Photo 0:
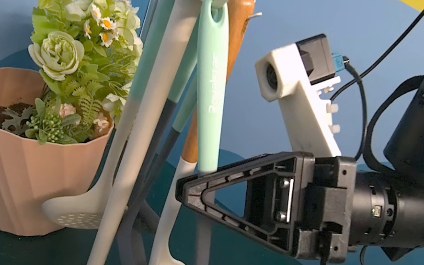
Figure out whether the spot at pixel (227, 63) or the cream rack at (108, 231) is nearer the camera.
The spot at pixel (227, 63).

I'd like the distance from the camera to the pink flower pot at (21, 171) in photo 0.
392 mm.

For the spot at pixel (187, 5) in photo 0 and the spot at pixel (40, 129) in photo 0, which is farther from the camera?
The spot at pixel (40, 129) in photo 0.

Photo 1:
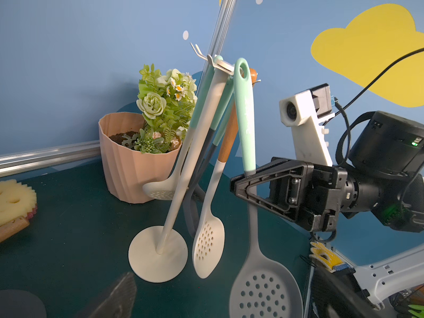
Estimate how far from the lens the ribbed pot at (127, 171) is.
429 mm.

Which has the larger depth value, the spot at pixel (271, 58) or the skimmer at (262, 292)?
The spot at pixel (271, 58).

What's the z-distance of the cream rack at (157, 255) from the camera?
412 mm.

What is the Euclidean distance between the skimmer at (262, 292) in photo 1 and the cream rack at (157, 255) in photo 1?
276 mm.

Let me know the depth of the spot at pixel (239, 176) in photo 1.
205 mm.

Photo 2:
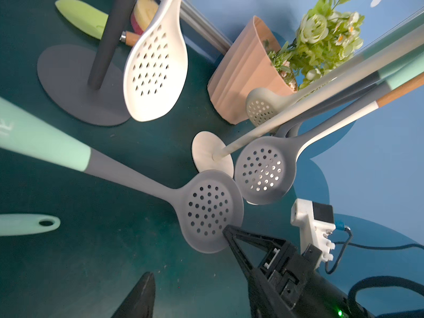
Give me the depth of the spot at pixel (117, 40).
235 mm.

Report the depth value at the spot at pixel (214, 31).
504 mm.

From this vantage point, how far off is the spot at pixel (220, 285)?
319 mm.

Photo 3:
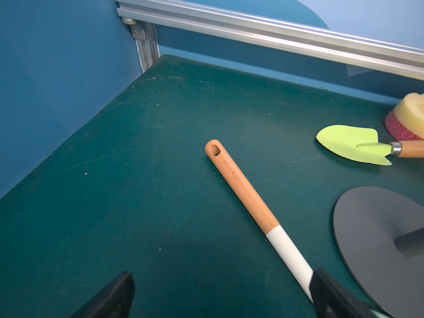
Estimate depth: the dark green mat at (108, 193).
195 mm.

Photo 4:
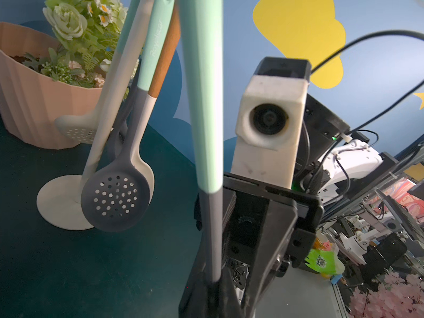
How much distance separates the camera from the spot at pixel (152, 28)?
205 mm.

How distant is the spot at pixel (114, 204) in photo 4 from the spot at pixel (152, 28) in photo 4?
236 mm.

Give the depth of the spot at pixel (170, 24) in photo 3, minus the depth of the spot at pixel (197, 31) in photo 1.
-300 mm.

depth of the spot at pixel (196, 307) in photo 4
63 mm.

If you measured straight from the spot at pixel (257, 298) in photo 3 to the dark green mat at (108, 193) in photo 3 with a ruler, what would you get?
174 mm.

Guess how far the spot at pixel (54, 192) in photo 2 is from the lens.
202 mm.

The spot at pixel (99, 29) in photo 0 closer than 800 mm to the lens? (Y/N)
Y.

